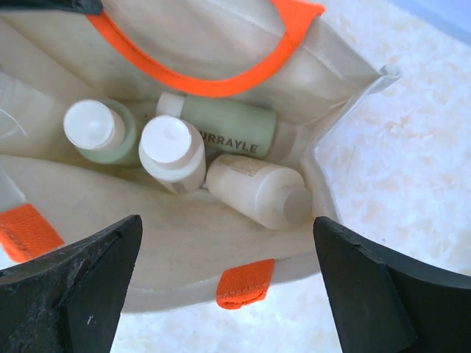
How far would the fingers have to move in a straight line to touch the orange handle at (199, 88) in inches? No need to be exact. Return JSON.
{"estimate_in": 7}
